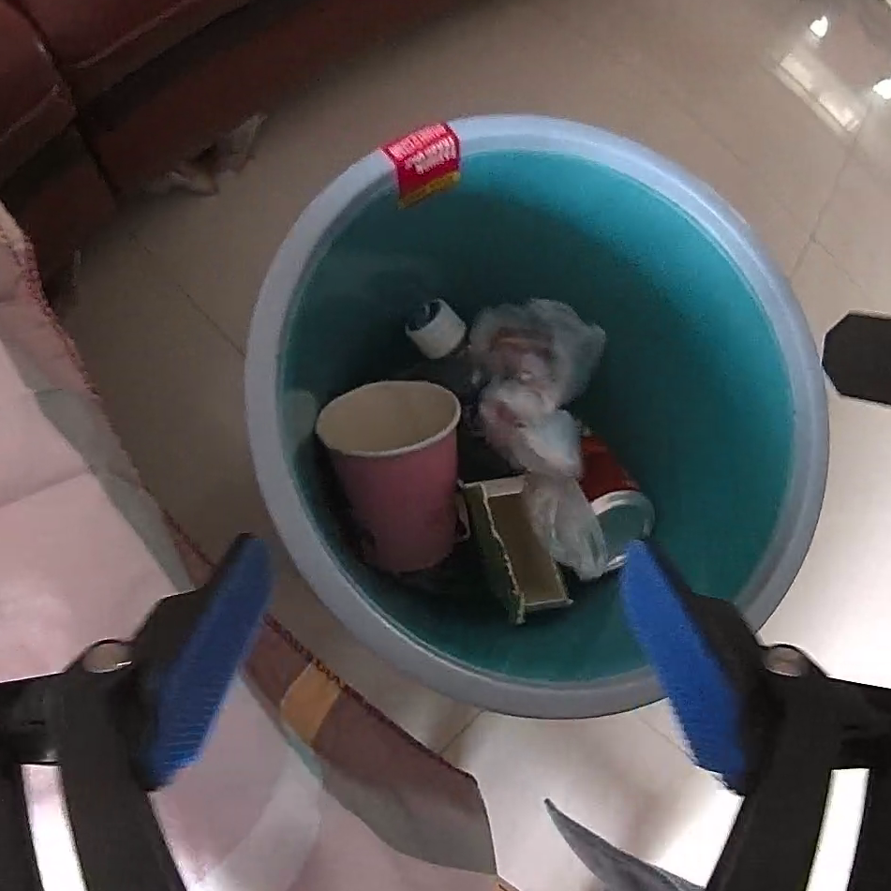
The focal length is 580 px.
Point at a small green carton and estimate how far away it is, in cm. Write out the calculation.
Pixel: (514, 549)
Endpoints: (480, 559), (537, 536)
Size in the image = sqrt((537 - 480)^2 + (559 - 536)^2) = 61 px
Physical size: about 2.9 cm
Distance = focal length * physical size / size in the image = 580 * 2.9 / 61 = 27.6 cm
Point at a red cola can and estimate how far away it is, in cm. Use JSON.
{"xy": [608, 488], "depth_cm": 28.1}
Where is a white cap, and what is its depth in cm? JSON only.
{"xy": [436, 333], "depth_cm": 32.9}
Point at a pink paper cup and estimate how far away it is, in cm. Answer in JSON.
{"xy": [398, 472], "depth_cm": 26.6}
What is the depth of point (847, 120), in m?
0.969
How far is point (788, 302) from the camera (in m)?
0.221
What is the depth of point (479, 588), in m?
0.293
